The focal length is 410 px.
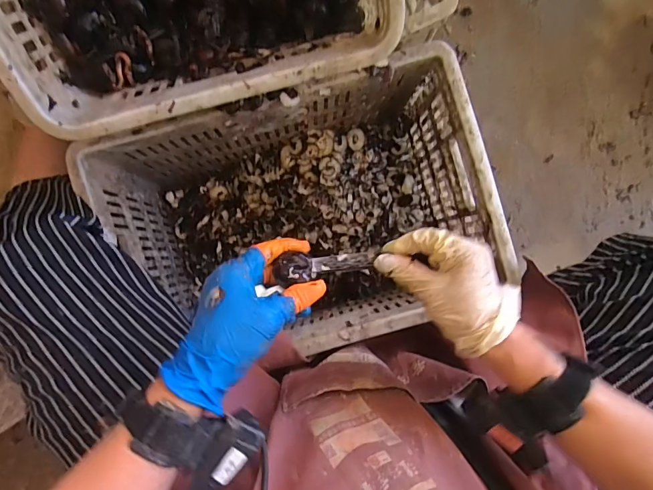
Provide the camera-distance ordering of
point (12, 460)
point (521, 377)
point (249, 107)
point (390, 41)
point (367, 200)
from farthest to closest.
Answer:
1. point (12, 460)
2. point (367, 200)
3. point (249, 107)
4. point (390, 41)
5. point (521, 377)

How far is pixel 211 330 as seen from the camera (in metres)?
0.30

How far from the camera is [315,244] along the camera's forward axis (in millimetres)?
671

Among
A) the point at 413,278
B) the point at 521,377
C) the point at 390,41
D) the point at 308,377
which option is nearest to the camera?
the point at 521,377

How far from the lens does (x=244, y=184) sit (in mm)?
703

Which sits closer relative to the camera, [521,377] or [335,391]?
[521,377]

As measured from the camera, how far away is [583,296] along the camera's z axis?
443 mm

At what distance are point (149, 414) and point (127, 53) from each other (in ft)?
1.16

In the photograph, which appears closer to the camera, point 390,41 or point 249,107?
point 390,41

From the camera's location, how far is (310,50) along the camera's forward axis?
42.1cm

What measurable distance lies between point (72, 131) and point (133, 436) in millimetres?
272

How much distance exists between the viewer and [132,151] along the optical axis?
0.51 m

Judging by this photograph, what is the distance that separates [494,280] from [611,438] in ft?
0.44

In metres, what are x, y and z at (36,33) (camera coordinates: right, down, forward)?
(-0.276, -0.201, 0.394)

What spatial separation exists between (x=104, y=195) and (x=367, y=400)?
39.2 centimetres

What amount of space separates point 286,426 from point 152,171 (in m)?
0.42

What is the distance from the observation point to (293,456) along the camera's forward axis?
0.34 meters

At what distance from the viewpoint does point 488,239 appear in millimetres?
507

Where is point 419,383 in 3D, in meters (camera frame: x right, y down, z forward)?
(0.101, 0.150, 0.447)

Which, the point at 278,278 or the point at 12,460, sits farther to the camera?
the point at 12,460

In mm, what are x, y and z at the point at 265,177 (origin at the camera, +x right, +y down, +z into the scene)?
(-100, -110, 678)

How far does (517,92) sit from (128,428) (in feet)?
2.63

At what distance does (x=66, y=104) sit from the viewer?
40.5 centimetres
